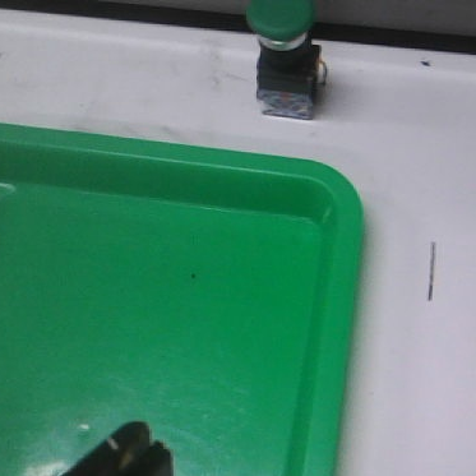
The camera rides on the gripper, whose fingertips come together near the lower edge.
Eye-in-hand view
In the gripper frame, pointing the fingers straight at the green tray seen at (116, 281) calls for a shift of 12.6 cm to the left and 5.0 cm down.
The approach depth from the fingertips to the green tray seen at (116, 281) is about 24.0 cm.
